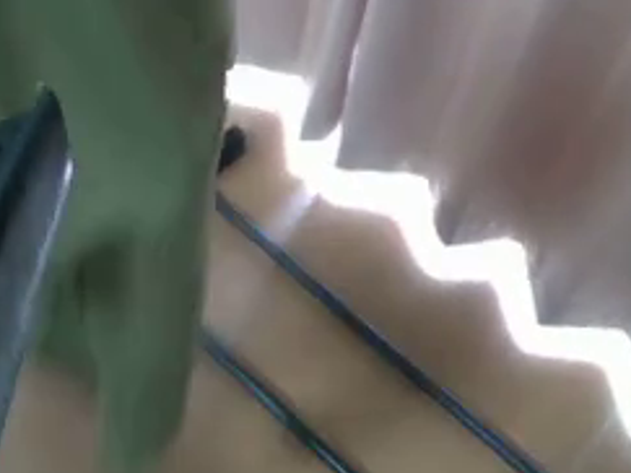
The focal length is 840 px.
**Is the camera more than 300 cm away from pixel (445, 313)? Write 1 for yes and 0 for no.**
0

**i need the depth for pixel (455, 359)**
106.7 cm

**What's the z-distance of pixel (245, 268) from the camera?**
110.7 cm

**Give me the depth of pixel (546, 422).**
103.8 cm

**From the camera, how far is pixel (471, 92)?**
93.7 cm

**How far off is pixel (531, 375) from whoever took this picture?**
106.5 cm

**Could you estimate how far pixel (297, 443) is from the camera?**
100.5 cm

